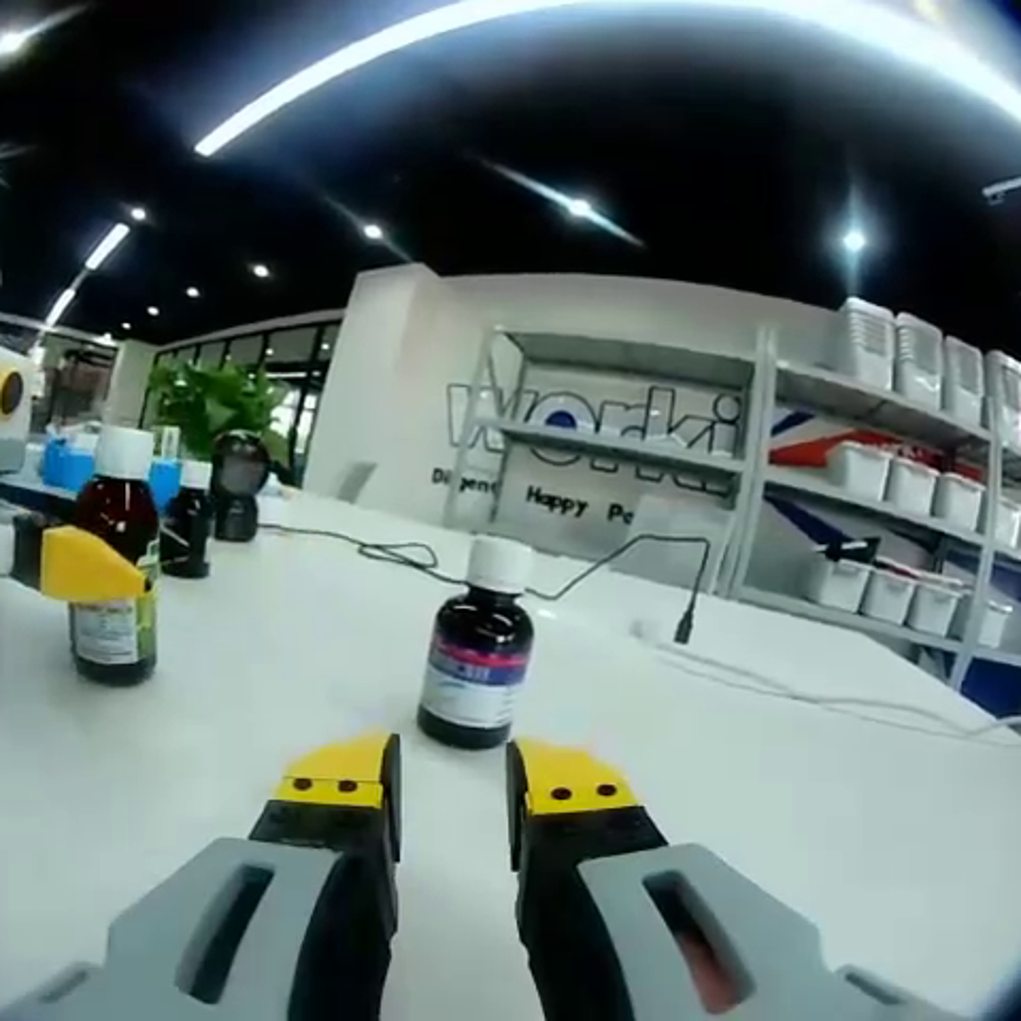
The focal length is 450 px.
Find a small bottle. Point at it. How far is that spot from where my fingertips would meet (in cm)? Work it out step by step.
Where the fingertips would meet: at (507, 707), depth ~ 12.8 cm
Small bottle: at (475, 673), depth ~ 18.8 cm
Ahead = object depth - fingertip depth = 18.8 - 12.8 = 6.0 cm
Right of the fingertips ~ -0.9 cm
Down from the fingertips ~ 1.0 cm
Total distance = sqrt(ahead**2 + right**2 + down**2) = sqrt(6.0**2 + (-0.9)**2 + 1.0**2) = 6.1 cm
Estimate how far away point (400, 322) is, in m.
2.988
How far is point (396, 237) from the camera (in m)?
2.962
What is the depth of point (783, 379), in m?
1.818
